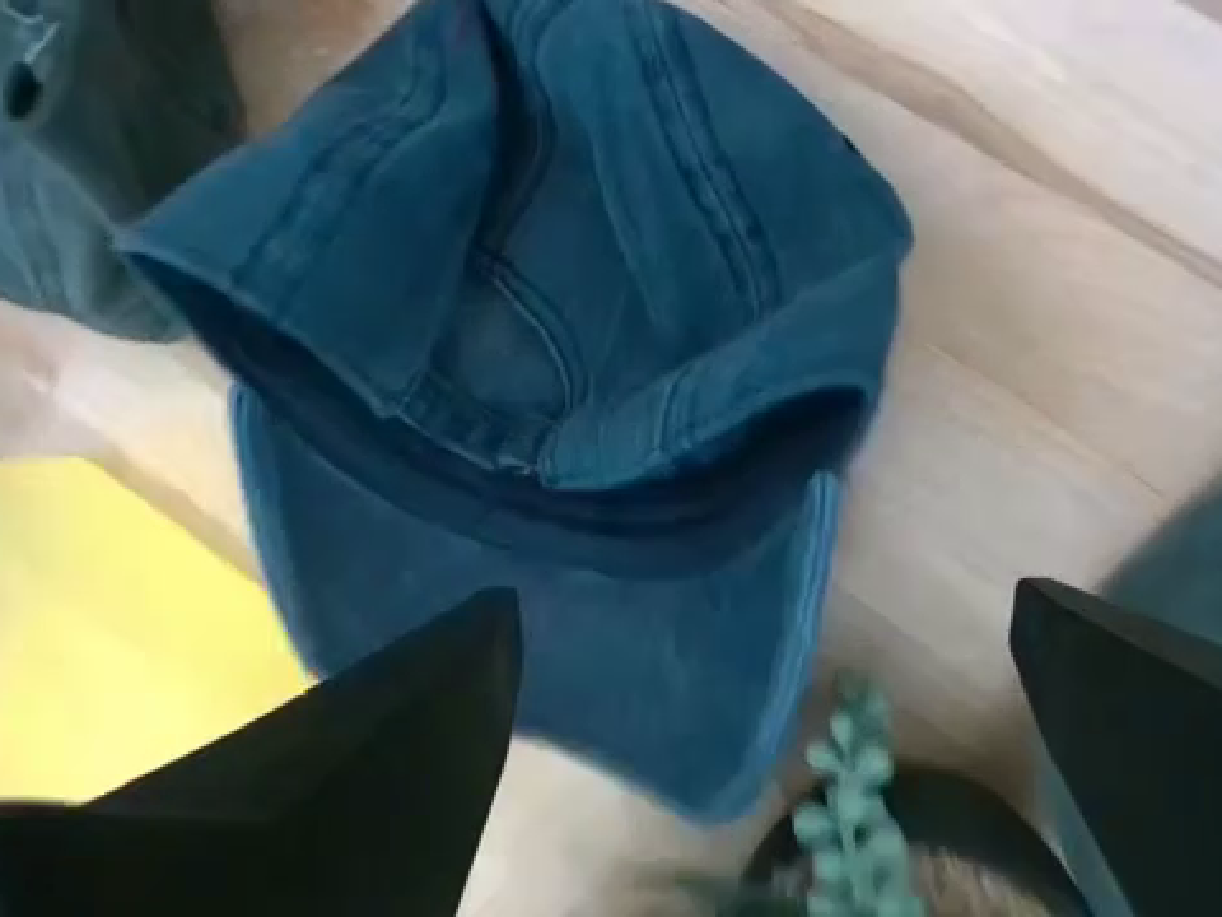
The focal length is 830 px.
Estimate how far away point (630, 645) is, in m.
0.249
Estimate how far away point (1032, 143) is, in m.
0.204
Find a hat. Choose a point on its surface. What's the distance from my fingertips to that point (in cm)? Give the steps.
Where the fingertips would meet: at (757, 611), depth ≈ 11.0 cm
Hat: at (530, 278), depth ≈ 23.3 cm
Forward = object depth - fingertip depth = 23.3 - 11.0 = 12.3 cm
Right of the fingertips ≈ -5.3 cm
Down from the fingertips ≈ -7.2 cm
Straight-line distance = √(forward² + right² + down²) = √(12.3² + (-5.3)² + (-7.2)²) = 15.2 cm
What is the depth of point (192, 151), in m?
0.239
